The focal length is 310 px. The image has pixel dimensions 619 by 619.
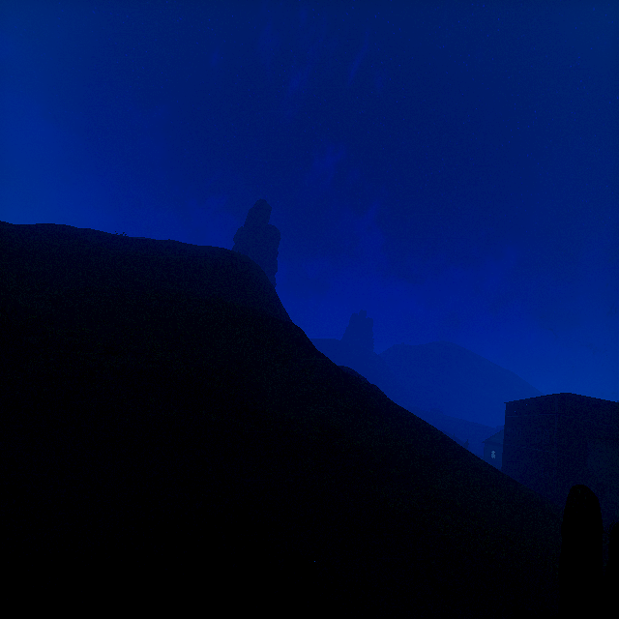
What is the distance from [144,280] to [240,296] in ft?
38.5

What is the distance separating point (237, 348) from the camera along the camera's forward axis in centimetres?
2242

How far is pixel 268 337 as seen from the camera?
26.1 metres

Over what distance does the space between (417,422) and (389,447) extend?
9.36m

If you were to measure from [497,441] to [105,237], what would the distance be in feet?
296

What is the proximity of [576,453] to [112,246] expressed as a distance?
56780 millimetres

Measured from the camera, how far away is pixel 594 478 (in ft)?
96.0

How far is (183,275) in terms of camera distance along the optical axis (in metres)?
34.4

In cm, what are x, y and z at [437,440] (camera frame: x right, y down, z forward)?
(1099, 1123, 2653)

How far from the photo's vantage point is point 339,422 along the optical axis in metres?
22.0

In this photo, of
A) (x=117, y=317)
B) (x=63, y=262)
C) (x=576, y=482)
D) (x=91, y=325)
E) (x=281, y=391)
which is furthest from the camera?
(x=576, y=482)

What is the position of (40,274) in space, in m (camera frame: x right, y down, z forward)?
(-20.13, -2.64, 23.12)

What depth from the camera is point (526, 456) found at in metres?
38.8

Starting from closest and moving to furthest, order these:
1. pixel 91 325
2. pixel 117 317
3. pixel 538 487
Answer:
1. pixel 91 325
2. pixel 117 317
3. pixel 538 487

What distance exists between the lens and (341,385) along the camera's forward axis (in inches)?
1096

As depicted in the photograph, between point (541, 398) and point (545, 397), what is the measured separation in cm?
113

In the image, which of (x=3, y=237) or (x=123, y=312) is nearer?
(x=123, y=312)

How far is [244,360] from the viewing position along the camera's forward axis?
72.4 feet

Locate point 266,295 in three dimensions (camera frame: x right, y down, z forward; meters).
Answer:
(-5.87, -1.91, 42.22)

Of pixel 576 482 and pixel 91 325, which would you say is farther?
pixel 576 482

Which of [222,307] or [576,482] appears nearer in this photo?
[222,307]

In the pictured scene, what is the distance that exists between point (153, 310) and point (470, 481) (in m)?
25.0

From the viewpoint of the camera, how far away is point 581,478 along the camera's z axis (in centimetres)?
3141
